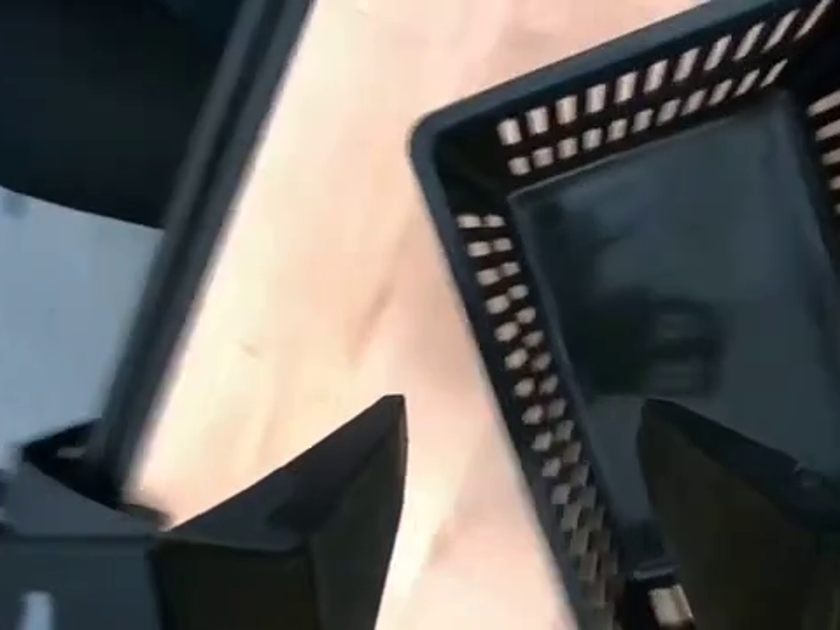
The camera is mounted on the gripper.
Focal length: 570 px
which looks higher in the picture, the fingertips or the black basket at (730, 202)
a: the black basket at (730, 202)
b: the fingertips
a
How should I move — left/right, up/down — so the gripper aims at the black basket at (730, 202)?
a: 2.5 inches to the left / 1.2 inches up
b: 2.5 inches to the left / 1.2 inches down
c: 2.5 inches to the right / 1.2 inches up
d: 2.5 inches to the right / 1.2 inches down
c
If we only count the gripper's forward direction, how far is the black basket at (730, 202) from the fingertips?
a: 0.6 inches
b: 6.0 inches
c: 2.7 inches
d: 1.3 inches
c
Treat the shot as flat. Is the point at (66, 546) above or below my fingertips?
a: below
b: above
a
